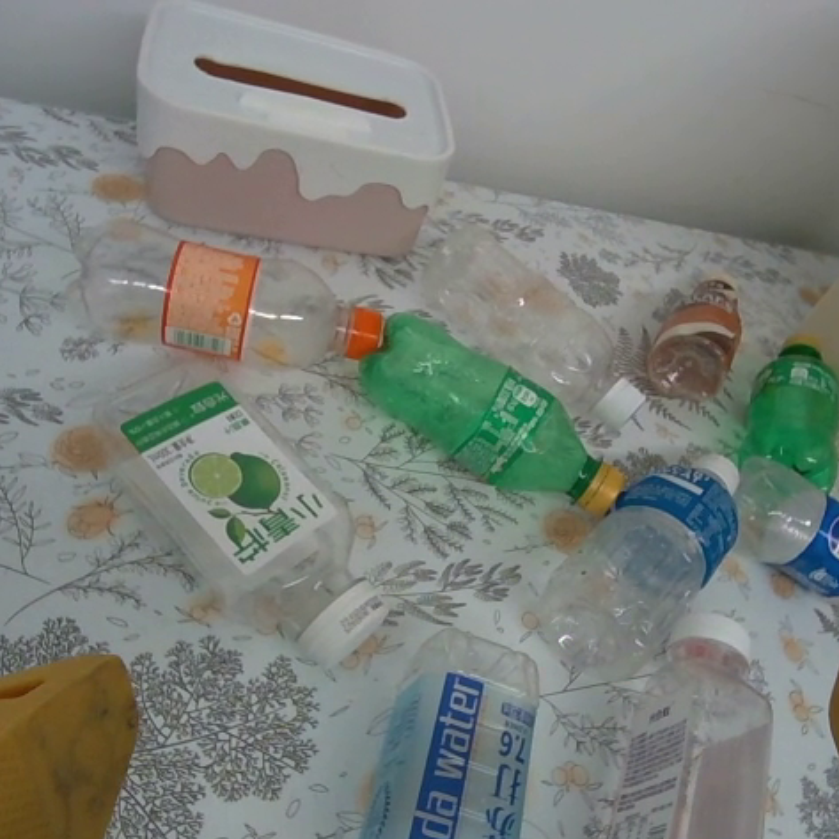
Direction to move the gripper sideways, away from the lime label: right.
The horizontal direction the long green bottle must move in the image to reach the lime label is left.
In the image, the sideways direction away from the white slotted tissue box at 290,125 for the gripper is right.
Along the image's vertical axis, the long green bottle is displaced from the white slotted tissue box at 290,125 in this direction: down.
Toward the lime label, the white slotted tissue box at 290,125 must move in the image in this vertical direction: down.
